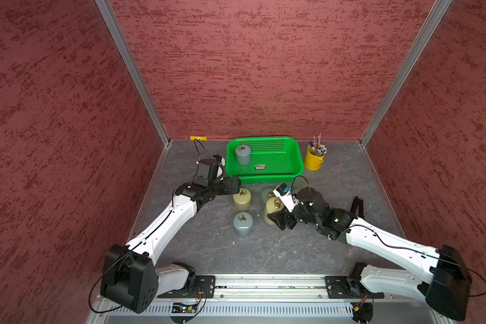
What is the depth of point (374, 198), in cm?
100.3
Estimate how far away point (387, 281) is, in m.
0.563
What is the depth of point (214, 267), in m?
0.805
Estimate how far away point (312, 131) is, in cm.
122.7
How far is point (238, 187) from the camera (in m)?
0.755
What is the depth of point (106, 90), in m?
0.772
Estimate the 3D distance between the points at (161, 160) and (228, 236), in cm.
62.2
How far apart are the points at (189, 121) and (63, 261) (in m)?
0.786
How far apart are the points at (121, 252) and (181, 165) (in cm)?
73.5
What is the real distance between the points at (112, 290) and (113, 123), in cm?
62.5
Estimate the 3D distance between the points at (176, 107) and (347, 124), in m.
0.949
